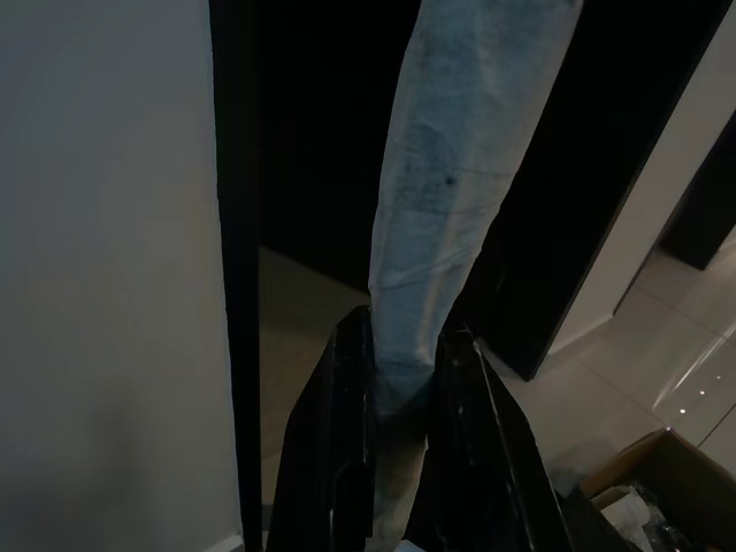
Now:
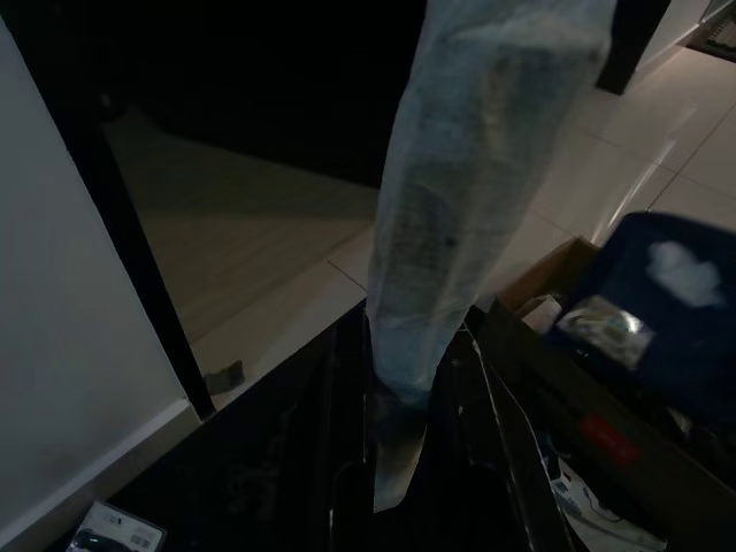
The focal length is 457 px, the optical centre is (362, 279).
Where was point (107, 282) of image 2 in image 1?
[214, 419]
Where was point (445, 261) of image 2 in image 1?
on the gripper
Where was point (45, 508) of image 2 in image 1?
out of view
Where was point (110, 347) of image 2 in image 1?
[195, 478]
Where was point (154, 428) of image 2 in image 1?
out of view
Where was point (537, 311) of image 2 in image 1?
[619, 505]
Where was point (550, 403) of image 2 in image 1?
out of view
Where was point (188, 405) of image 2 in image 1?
[240, 542]
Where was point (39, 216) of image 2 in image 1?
[182, 360]
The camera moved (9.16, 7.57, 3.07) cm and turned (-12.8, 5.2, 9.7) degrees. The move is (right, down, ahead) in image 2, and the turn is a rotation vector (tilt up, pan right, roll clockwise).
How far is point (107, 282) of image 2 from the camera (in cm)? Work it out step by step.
In image 1: (214, 419)
Lens distortion: small
Without the rotation = (214, 419) rotated by (12.8, -5.2, -9.7) degrees = (192, 341)
Parallax in x = 192 - 107 = 85 px
Pixels from centre = 192 - 362 = -170 px
Depth = (focal length * move right - pixels from centre * move ahead) / parallax = (457 * 9.16 - (-170) * 3.07) / 85 = (4186.12 - (-521.9)) / 85 = 4708.02 / 85 = 55.4 cm
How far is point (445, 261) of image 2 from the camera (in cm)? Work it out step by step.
In image 1: it moves with the camera, so can't triangulate
Estimated depth: about 6.2 cm
